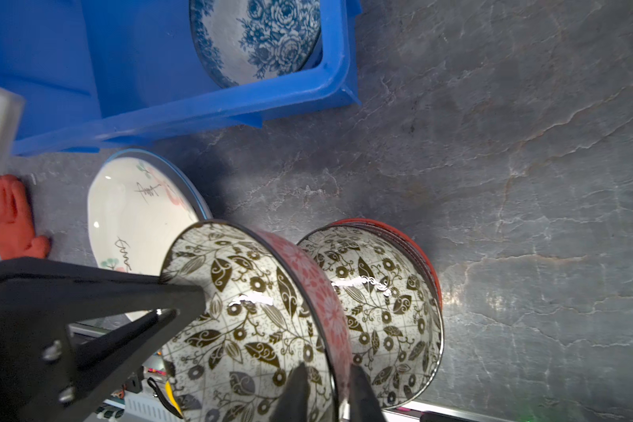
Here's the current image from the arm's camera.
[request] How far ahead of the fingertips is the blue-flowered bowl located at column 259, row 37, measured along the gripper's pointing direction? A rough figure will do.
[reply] 223 mm
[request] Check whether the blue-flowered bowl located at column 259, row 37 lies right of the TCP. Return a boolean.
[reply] False
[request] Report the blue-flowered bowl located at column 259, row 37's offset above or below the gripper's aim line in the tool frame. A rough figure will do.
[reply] Up 123 mm
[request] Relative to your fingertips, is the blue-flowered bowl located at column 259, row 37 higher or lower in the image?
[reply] Higher
